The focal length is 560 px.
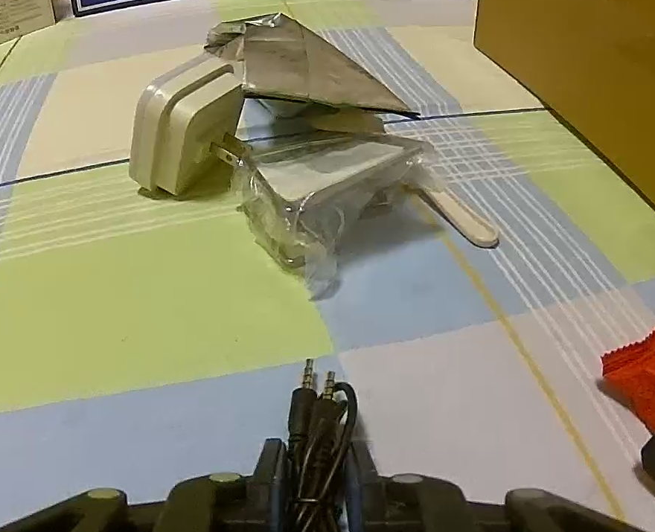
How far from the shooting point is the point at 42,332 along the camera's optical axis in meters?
0.204

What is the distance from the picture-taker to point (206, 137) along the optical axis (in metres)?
0.262

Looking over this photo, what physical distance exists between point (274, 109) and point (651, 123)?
21.8cm

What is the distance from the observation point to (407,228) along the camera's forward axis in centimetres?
25.6

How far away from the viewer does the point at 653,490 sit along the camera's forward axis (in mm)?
153

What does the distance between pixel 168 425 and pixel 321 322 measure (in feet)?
0.228

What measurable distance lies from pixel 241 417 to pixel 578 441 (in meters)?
0.115

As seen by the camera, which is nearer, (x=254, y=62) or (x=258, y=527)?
(x=258, y=527)

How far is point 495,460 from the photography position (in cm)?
16.5

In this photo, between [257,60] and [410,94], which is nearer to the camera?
[257,60]

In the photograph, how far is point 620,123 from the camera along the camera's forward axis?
293 millimetres

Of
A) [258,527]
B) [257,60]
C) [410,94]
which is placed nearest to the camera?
[258,527]

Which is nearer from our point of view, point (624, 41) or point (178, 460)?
point (178, 460)

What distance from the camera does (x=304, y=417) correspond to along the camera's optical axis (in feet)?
0.515

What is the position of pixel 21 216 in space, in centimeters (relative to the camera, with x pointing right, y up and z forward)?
(-16.2, 3.0, 26.3)

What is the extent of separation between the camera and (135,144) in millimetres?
256

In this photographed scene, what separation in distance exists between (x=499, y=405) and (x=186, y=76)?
0.655ft

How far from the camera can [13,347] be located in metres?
0.197

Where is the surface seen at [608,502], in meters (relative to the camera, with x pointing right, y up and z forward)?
(0.092, -0.074, 0.151)

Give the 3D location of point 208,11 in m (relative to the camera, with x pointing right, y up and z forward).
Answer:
(-0.116, 0.256, 0.506)

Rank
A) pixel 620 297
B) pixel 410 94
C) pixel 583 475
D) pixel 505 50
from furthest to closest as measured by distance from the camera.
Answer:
1. pixel 505 50
2. pixel 410 94
3. pixel 620 297
4. pixel 583 475

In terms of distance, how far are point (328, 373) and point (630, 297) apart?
143 millimetres

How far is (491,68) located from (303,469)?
1.216ft
